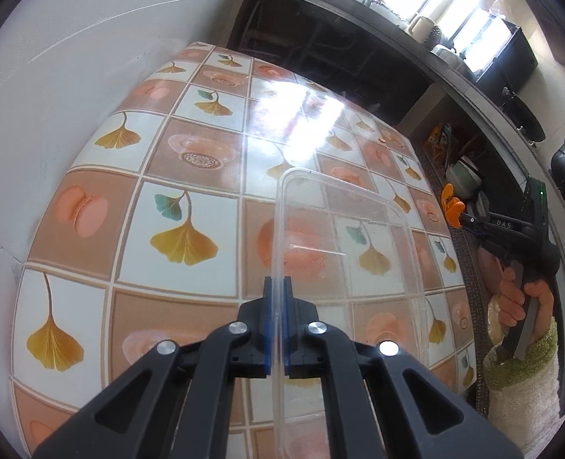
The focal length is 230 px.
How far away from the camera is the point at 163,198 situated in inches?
7.03

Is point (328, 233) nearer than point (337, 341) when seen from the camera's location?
No

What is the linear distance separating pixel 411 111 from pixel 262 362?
1275 millimetres

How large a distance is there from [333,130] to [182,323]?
0.35 metres

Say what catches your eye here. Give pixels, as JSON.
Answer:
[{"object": "clear box", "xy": [352, 273]}, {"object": "white wall", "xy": [71, 64]}]

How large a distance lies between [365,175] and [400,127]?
37.99 inches

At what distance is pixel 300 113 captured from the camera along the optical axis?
13.58 inches

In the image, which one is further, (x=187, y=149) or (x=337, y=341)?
(x=187, y=149)

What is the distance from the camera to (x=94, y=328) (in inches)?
4.13

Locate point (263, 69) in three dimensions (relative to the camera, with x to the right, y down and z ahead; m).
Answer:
(-0.039, -0.335, 0.395)

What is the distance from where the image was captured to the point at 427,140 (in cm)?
89.5

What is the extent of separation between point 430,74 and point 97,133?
1.31m

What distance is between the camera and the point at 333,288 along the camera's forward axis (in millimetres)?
203

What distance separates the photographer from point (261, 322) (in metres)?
0.08

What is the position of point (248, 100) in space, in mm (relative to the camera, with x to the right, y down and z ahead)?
(-51, -198, 310)

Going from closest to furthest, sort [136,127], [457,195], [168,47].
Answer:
[136,127]
[168,47]
[457,195]

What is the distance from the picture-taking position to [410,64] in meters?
0.86

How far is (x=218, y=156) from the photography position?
229 millimetres
